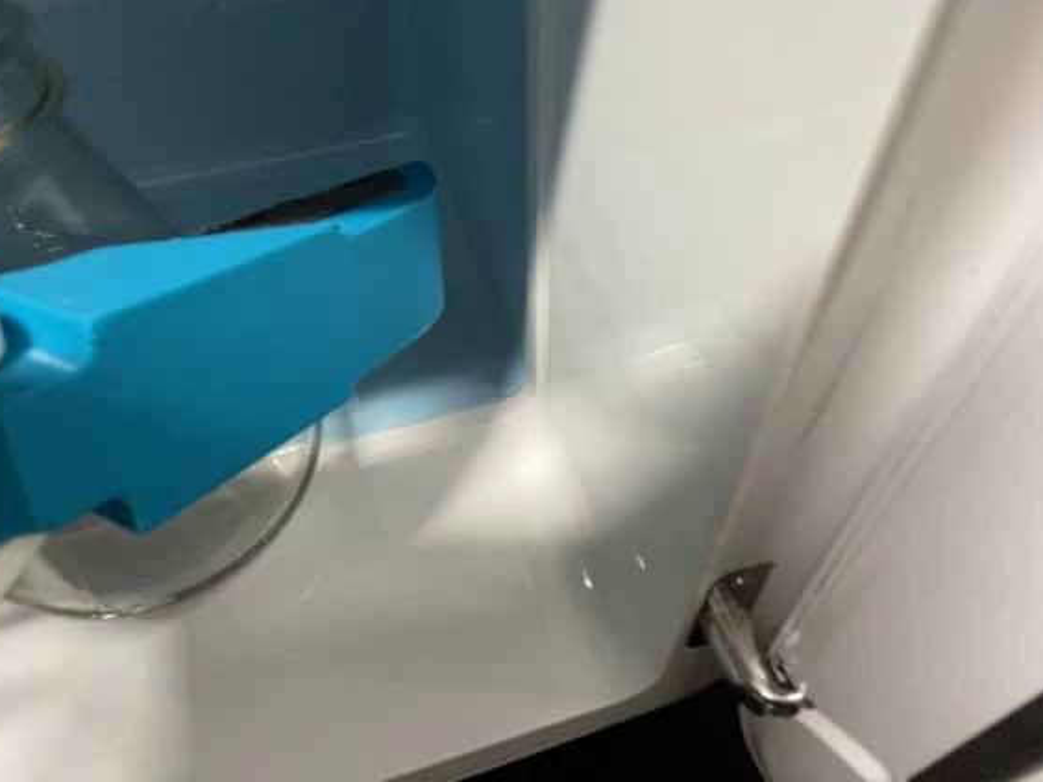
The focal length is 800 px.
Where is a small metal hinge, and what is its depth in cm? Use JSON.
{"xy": [768, 690], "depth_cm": 14.9}
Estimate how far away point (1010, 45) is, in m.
0.069
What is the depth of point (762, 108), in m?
0.090
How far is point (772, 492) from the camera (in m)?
0.128
